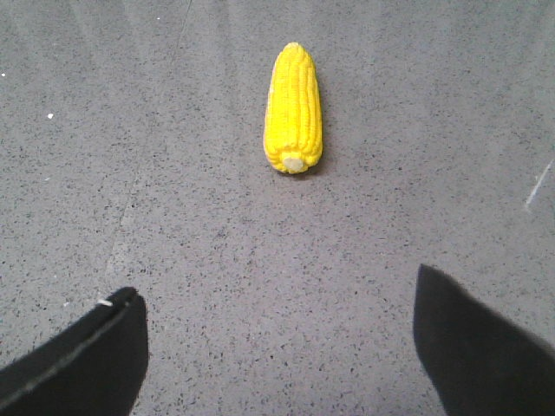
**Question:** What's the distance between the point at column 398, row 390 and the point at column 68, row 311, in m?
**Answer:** 0.226 metres

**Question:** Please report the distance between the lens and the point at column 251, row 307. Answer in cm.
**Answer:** 29.8 centimetres

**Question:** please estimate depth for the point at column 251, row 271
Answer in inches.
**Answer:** 12.5 inches

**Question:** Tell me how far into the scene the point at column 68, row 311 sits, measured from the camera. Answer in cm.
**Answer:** 30.1 centimetres

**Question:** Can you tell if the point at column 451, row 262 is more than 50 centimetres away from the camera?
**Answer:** No

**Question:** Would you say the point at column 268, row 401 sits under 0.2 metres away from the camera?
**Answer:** No

